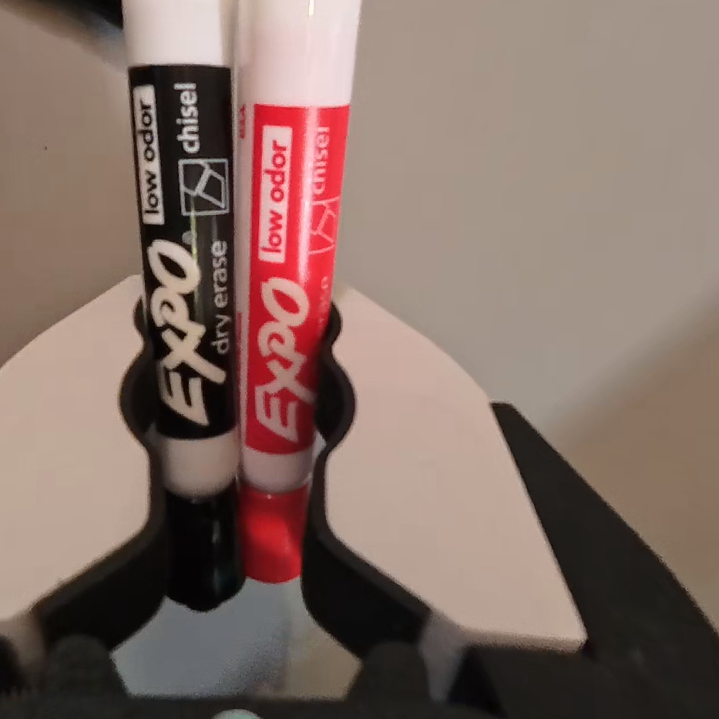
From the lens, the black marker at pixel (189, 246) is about 10.0 cm away.
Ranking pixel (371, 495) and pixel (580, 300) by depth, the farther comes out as pixel (580, 300).
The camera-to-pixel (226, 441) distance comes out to 11.5 cm.
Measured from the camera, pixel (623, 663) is 7.0 cm away.
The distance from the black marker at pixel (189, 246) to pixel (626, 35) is 15.4 cm.
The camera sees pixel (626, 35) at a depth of 18.9 cm.
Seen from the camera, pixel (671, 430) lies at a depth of 19.6 cm.
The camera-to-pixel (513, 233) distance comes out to 18.3 cm.
